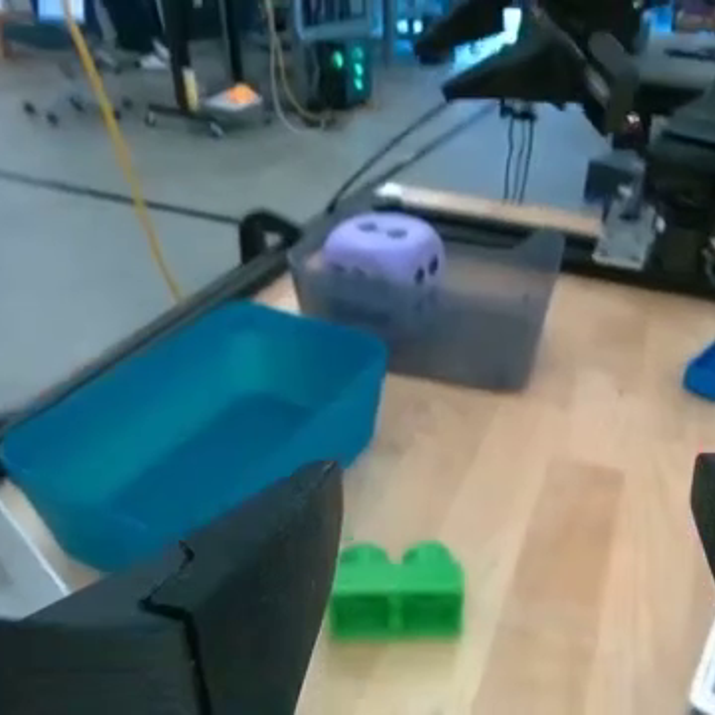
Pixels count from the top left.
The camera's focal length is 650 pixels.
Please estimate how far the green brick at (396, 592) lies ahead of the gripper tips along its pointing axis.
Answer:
I'd say 0.141 metres.
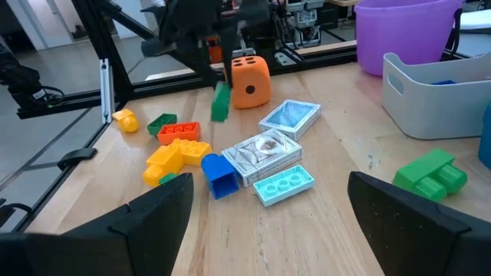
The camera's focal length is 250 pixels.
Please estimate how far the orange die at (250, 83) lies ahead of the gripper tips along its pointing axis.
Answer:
I'd say 0.356 metres.
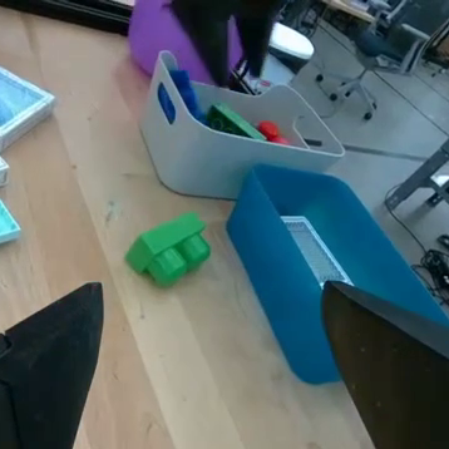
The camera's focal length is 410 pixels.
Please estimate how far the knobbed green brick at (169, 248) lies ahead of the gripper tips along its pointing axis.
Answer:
I'd say 0.183 metres.
